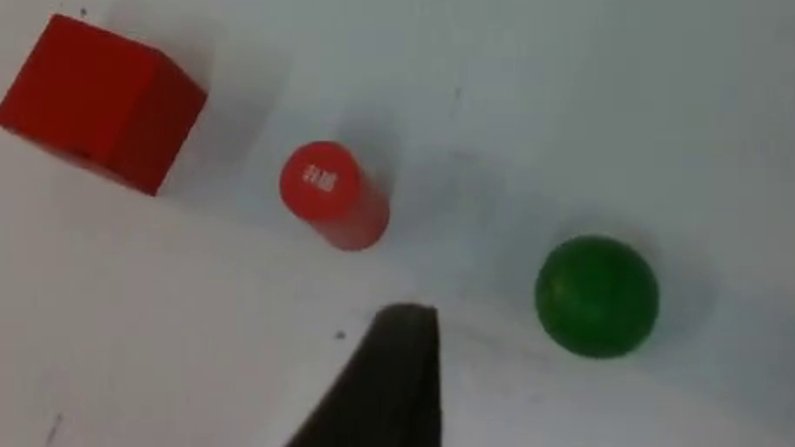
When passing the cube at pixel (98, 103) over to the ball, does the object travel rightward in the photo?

Yes.

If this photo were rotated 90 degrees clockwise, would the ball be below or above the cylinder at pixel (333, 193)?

Below.

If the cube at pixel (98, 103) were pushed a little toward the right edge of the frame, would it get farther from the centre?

No.

